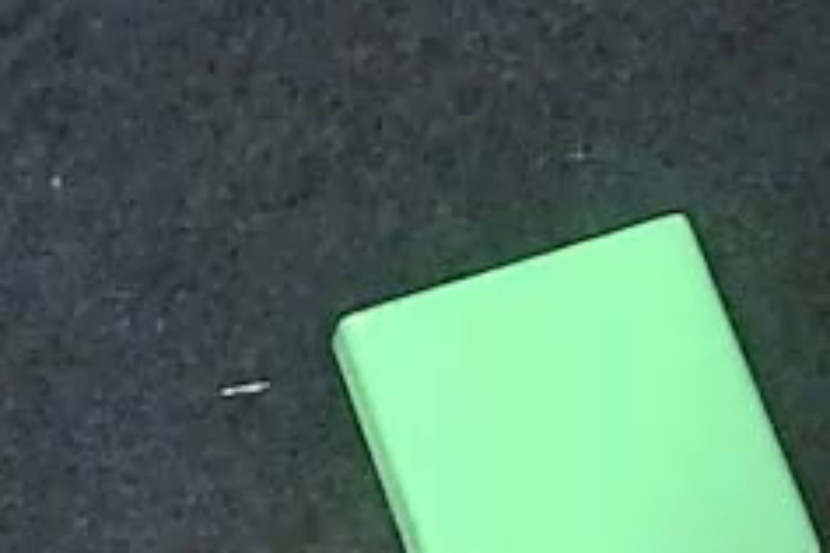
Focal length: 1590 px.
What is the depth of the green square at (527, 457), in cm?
14.6
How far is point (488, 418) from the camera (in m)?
0.145
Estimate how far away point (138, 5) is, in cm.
15.9
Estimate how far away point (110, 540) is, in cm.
15.0
